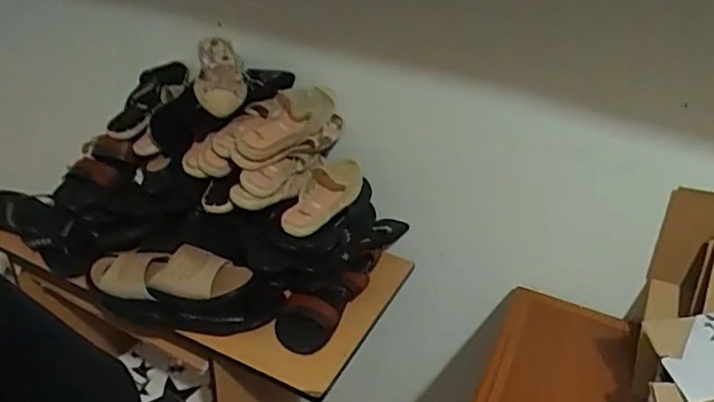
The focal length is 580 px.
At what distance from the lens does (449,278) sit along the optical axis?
1.297m

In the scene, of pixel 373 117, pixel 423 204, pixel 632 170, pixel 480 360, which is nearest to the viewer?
pixel 632 170

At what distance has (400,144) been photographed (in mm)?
1090

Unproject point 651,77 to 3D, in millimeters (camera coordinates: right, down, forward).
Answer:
(455, -191, 898)

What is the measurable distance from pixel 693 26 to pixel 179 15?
84.9 cm

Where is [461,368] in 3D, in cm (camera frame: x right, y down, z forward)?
(25.8, 41.4, 143.2)

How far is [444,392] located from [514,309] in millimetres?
466

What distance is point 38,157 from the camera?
1178 millimetres

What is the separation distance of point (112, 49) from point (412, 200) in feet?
2.151

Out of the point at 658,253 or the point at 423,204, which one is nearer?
the point at 658,253

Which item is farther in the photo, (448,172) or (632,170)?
(448,172)

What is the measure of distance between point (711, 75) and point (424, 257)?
653mm

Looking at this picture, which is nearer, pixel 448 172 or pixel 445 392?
pixel 448 172

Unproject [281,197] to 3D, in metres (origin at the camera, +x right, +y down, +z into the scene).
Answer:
(-0.129, -0.006, 0.995)

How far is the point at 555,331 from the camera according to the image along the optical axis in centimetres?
106.2

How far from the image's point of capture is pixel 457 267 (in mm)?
1270

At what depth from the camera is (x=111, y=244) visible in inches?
45.57

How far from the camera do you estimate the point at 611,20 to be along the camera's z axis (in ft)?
2.411

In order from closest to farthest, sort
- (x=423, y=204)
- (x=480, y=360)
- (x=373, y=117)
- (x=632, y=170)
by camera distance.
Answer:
(x=632, y=170)
(x=373, y=117)
(x=423, y=204)
(x=480, y=360)

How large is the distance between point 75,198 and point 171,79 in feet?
1.028

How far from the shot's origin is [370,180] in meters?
1.214

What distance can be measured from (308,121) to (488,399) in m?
0.556

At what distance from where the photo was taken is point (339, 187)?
1046mm
